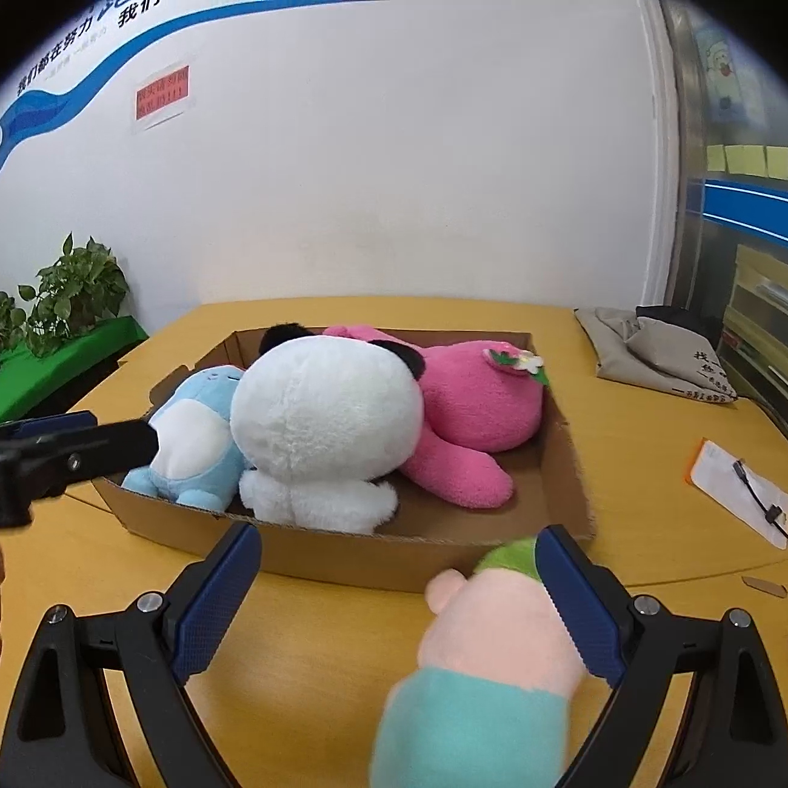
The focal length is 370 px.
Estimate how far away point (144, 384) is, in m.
0.61
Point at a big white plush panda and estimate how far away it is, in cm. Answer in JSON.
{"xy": [325, 411], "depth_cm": 25.6}
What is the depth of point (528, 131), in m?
0.67
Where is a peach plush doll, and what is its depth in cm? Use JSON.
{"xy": [480, 715], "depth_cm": 12.2}
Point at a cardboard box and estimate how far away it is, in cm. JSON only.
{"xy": [537, 502], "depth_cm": 35.2}
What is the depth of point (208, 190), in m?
0.84
